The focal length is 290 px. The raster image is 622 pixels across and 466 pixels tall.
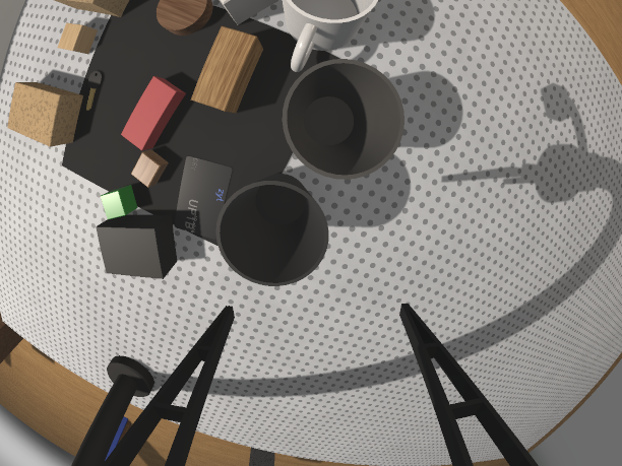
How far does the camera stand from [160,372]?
0.409 m

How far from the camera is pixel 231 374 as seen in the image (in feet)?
1.339

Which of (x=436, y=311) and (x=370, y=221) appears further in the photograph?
(x=436, y=311)

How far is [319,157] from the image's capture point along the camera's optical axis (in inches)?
8.73

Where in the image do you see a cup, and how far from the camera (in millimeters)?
(272, 231), 300 millimeters

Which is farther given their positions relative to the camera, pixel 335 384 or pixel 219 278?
pixel 335 384

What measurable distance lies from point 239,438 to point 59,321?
420 millimetres

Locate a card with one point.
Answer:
(201, 196)

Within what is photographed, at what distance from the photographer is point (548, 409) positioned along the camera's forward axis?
56.6cm

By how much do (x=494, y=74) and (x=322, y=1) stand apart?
0.213m

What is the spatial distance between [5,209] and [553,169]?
852 millimetres

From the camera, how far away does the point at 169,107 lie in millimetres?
249

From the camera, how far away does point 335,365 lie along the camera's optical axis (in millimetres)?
406

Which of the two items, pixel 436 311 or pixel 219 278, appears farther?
pixel 436 311

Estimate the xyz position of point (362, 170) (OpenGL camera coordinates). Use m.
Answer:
(0.035, 0.043, -0.194)

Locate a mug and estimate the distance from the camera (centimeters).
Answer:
(325,8), 23.4 centimeters

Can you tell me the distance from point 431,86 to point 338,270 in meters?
0.238

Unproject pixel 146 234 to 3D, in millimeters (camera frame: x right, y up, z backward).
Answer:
(-170, -1, -270)

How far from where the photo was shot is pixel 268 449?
0.505 meters

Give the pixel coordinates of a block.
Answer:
[152,113]

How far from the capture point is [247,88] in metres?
0.266
